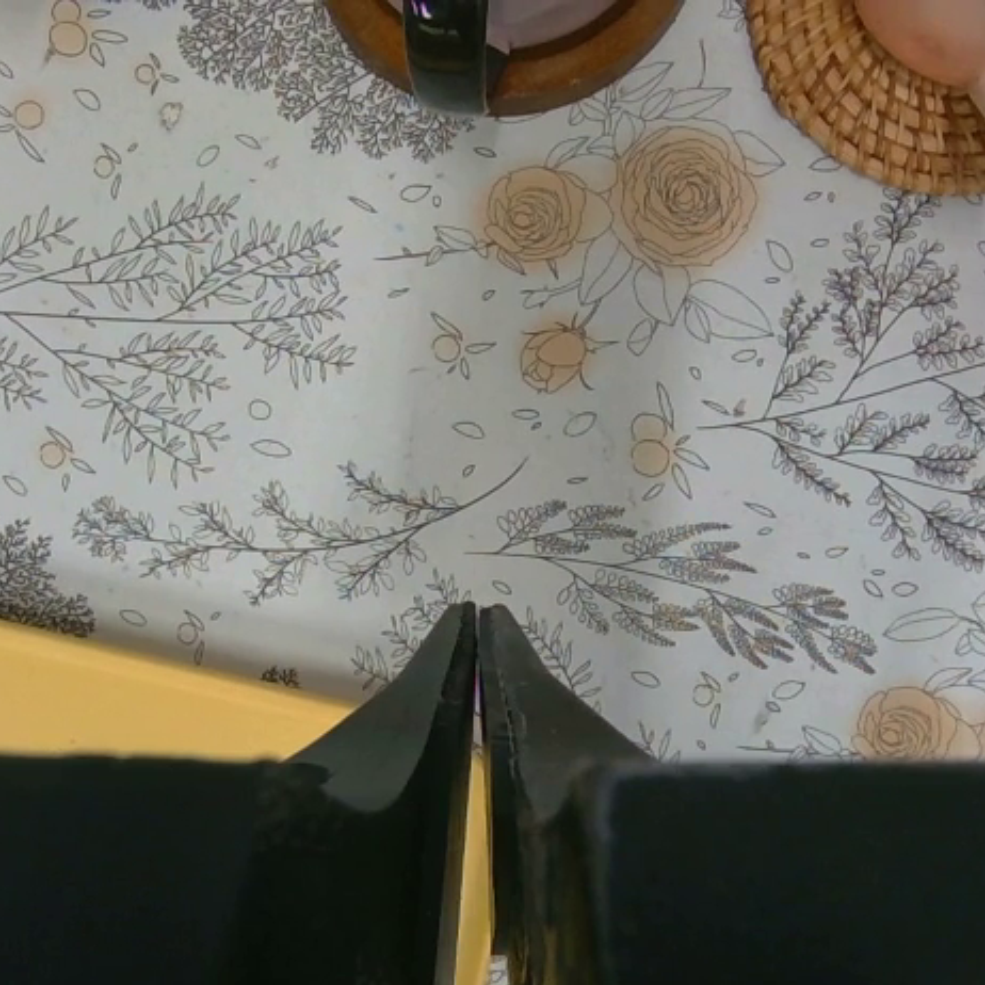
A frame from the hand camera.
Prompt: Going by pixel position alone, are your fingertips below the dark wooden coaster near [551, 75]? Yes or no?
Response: Yes.

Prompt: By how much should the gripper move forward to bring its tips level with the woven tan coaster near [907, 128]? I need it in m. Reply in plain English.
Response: In the pointing direction, the distance still to close between the jaws and the woven tan coaster near [907, 128] is 0.138 meters.

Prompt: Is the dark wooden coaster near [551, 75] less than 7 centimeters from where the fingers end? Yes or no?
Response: no

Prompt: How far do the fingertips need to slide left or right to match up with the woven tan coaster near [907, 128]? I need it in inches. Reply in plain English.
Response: The arm's lateral step to align the jaws with the woven tan coaster near [907, 128] is 4.4 inches to the right.

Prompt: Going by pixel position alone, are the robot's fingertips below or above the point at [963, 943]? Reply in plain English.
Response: The robot's fingertips appear above the point at [963, 943] in the image.

